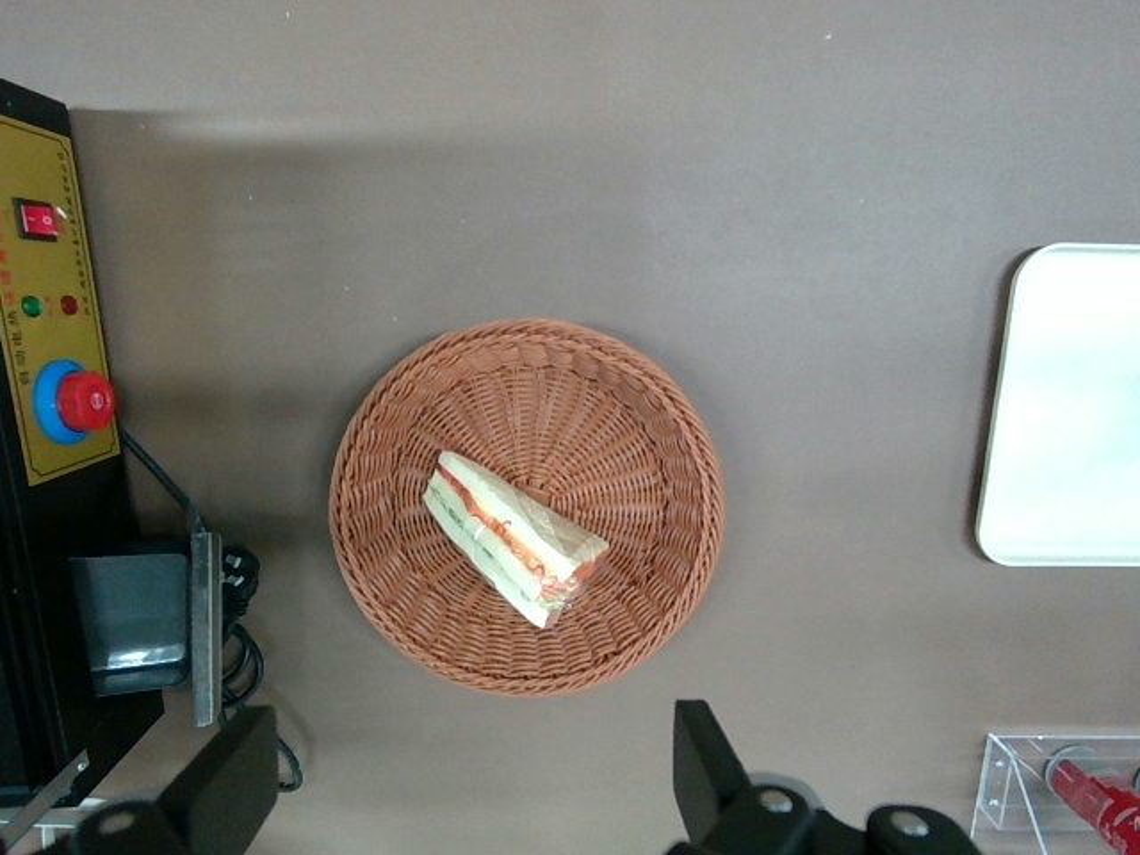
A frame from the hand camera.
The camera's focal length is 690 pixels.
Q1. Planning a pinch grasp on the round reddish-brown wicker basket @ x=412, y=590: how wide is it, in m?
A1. 0.29 m, roughly.

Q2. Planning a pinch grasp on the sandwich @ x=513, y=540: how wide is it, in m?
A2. 0.06 m, roughly.

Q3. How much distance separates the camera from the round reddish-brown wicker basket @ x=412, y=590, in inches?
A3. The round reddish-brown wicker basket @ x=412, y=590 sits about 22 in away.

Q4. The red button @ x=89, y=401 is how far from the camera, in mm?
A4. Around 480 mm.

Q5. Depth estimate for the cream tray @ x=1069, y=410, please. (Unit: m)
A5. The depth is 0.57 m.

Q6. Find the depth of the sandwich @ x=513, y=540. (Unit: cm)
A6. Maybe 48 cm.

